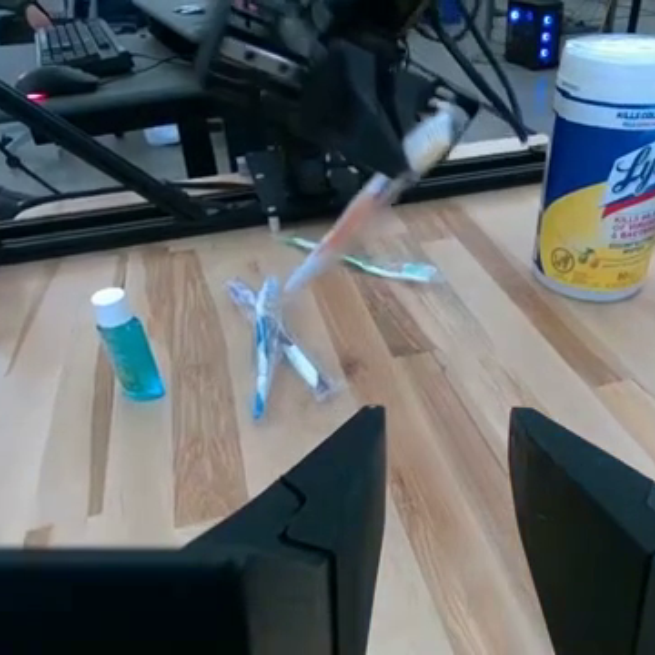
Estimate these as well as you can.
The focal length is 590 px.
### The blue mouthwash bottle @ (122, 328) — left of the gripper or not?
yes

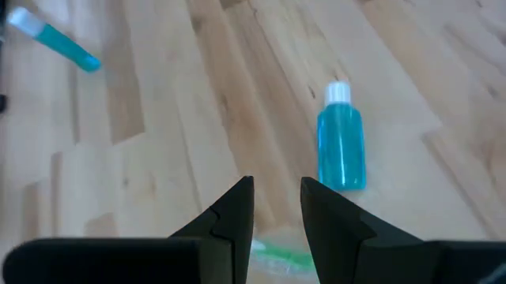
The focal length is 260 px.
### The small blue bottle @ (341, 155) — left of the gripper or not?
no

